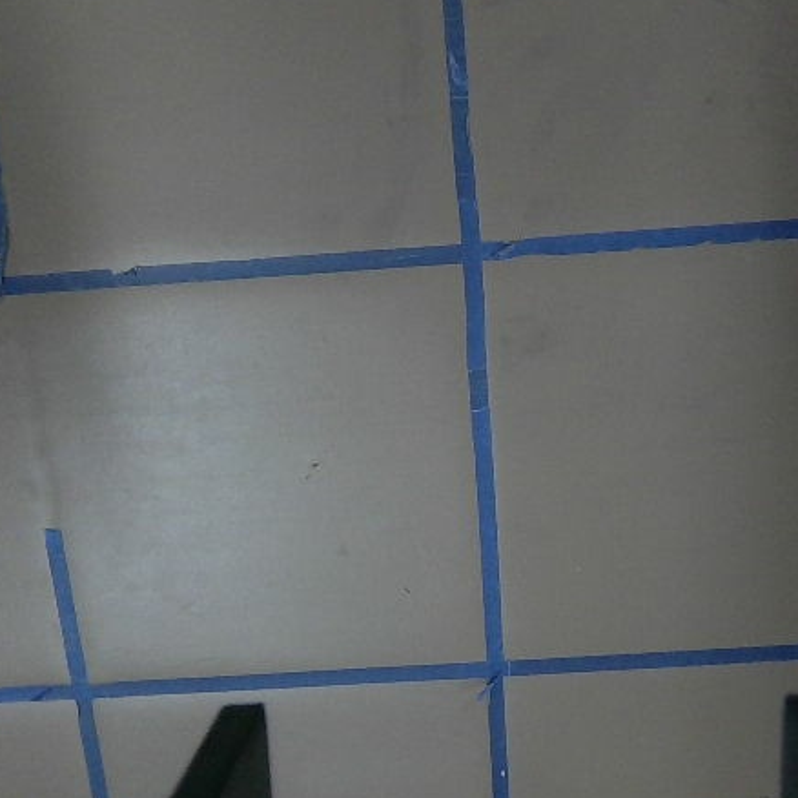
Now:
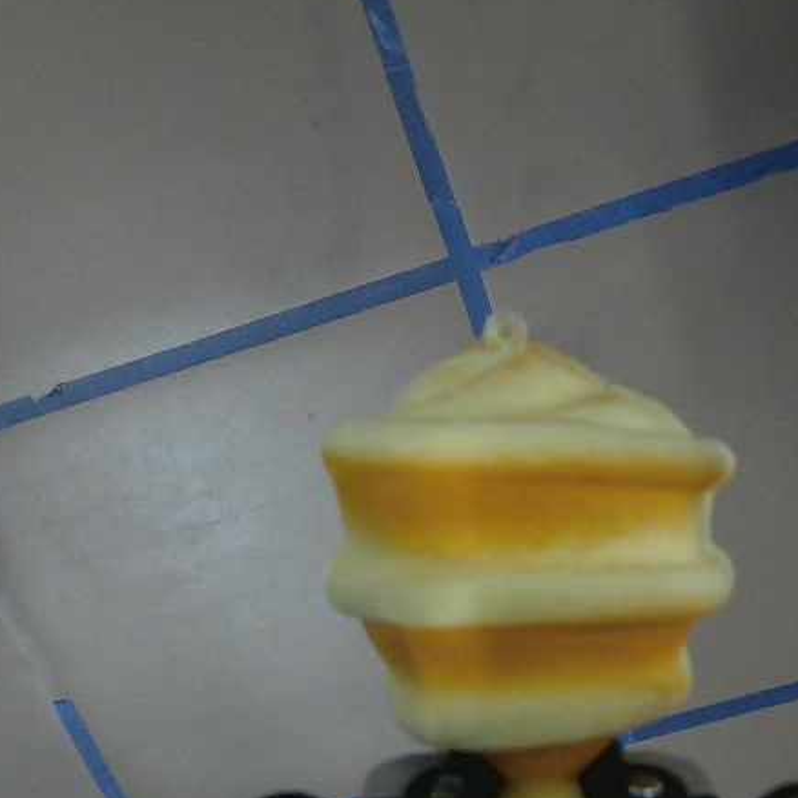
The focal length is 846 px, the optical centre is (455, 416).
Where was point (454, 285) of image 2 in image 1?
[460, 266]
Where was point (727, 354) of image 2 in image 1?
[651, 371]
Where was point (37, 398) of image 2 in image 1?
[116, 272]
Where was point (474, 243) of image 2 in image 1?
[483, 238]
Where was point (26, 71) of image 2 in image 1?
[187, 28]
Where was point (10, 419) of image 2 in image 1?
[88, 284]
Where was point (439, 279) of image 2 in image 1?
[450, 259]
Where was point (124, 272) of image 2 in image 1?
[214, 193]
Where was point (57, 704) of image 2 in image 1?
[48, 531]
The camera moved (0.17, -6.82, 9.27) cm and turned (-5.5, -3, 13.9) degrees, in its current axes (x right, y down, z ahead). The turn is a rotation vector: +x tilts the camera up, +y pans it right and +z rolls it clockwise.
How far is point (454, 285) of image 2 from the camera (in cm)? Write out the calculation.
Same point in image 1: (460, 266)
Lens distortion: small
With the camera's turn undone = (460, 266) rotated by (5.5, 3, -13.9) degrees = (458, 179)
Disparity in y = 179 - 285 = -106 px
Pixels from centre = 179 - 416 = -237 px
Depth = (focal length × move down - pixels from centre × move ahead) / disparity = (846 × (-6.82) - (-237) × 9.27) / (-106) = (-5769.72 - (-2196.99)) / (-106) = -3572.73 / (-106) = 33.7 cm
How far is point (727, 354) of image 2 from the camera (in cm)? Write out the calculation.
Same point in image 1: (651, 371)
Lens distortion: small
With the camera's turn undone = (651, 371) rotated by (5.5, 3, -13.9) degrees = (674, 236)
Disparity in y = 236 - 354 = -118 px
Pixels from centre = 236 - 416 = -180 px
Depth = (focal length × move down - pixels from centre × move ahead) / disparity = (846 × (-6.82) - (-180) × 9.27) / (-118) = (-5769.72 - (-1668.6)) / (-118) = -4101.12 / (-118) = 34.8 cm
